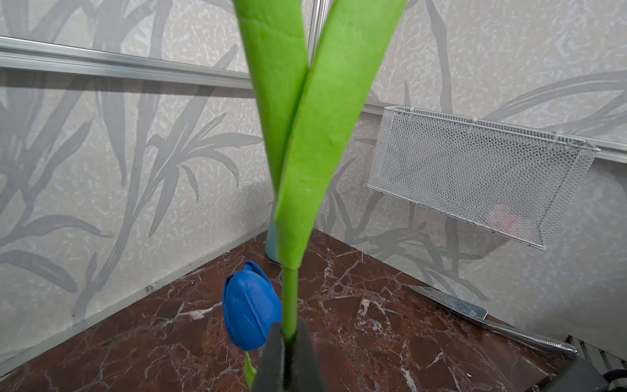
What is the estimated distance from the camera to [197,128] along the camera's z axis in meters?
0.525

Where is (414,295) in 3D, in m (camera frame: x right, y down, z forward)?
(0.230, 0.216, 0.645)

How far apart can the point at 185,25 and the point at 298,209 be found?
1.692 ft

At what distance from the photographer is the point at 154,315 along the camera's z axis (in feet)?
1.485

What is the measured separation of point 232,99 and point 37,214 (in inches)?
15.33

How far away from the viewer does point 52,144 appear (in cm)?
33.2

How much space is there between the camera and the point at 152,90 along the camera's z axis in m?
0.423

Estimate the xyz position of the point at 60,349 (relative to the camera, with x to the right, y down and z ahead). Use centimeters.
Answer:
(-38.1, 21.6, 37.0)

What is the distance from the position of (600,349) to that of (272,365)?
840 mm

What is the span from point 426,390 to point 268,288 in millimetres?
424

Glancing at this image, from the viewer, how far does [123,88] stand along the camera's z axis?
0.386 meters

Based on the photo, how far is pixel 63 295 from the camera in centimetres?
40.0

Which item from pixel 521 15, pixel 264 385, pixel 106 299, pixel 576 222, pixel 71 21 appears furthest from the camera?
pixel 576 222

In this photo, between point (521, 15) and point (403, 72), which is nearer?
point (521, 15)

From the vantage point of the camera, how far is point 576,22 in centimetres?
50.9

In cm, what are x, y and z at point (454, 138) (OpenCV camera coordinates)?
(30.9, -11.9, 61.3)

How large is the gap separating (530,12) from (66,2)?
77.0 cm

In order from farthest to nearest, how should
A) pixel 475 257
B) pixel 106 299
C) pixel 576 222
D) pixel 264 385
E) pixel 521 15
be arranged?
pixel 475 257 > pixel 576 222 > pixel 521 15 > pixel 106 299 > pixel 264 385

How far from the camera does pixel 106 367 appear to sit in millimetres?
365

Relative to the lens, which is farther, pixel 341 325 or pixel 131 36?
pixel 341 325

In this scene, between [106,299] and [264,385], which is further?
[106,299]

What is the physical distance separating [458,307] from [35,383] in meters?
0.735

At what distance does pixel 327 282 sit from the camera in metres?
0.625
